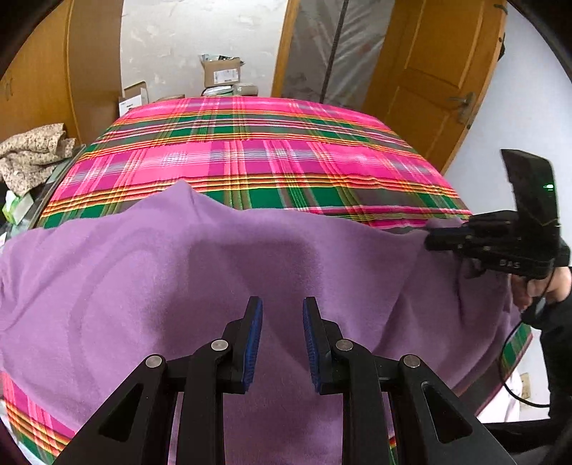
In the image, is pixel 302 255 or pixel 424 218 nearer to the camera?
pixel 302 255

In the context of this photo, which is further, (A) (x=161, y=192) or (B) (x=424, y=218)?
(B) (x=424, y=218)

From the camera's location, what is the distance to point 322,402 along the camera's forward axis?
0.369 ft

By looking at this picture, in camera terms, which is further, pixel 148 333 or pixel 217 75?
pixel 217 75

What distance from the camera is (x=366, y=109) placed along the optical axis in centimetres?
148.5

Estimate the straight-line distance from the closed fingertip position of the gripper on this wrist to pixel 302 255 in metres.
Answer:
0.05

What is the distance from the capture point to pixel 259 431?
9.5 centimetres

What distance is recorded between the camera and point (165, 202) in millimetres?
174

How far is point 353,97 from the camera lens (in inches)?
57.88

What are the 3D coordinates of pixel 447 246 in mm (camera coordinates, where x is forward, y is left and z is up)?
(181, -166, 0)

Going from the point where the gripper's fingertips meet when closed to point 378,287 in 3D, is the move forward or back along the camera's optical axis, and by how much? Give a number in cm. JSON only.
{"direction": "forward", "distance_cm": 3.5}

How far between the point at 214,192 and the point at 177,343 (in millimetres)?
168

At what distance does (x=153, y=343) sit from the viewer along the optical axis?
117 millimetres

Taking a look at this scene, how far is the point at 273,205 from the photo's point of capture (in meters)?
0.24

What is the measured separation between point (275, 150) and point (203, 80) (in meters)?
1.12

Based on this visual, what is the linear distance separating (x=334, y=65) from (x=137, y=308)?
1.86 metres

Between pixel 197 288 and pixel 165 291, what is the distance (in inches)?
0.97

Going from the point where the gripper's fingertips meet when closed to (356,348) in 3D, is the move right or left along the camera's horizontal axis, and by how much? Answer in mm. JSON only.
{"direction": "right", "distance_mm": 27}

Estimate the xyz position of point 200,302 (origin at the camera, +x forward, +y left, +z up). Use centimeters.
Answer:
(13.9, 5.7, -3.8)

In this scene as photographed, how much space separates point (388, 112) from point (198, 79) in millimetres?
1267

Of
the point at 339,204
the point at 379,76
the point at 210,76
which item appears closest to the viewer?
the point at 339,204

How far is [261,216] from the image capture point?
0.592 ft

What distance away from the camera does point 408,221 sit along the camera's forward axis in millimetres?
266

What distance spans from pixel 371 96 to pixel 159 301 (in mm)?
1945

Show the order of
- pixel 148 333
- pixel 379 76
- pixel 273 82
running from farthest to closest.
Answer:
pixel 379 76
pixel 273 82
pixel 148 333

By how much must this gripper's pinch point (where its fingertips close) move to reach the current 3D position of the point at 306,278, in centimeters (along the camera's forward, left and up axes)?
(2.6, -1.6, 1.2)

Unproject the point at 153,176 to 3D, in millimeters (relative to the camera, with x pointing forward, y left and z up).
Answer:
(239, 170, 90)
